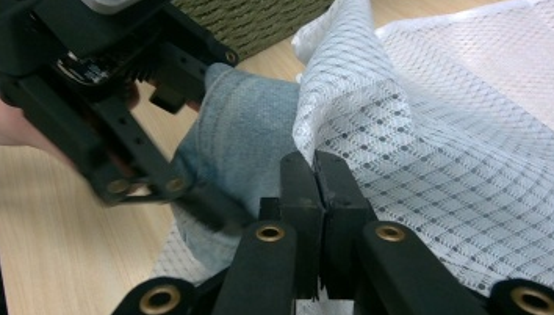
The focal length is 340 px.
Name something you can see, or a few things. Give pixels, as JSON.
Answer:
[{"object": "mesh bag", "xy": [496, 135]}]

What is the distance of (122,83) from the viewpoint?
152mm

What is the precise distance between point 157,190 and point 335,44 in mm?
102

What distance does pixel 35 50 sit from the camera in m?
0.126

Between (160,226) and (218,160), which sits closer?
(218,160)

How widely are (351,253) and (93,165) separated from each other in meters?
0.111

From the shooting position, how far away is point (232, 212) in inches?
6.29

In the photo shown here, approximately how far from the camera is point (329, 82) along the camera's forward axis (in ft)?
0.416

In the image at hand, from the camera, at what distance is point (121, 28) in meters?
0.115

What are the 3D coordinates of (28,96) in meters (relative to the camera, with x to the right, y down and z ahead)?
(-0.094, -0.023, 0.128)

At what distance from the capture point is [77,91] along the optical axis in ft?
0.453

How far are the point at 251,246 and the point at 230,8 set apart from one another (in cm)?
26.0

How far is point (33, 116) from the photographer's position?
13.6cm

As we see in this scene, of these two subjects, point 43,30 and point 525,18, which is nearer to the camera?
point 43,30

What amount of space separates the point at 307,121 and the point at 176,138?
20.5 centimetres

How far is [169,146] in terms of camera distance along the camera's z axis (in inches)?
11.47

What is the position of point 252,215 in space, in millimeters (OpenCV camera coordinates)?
(-11, 28, 162)
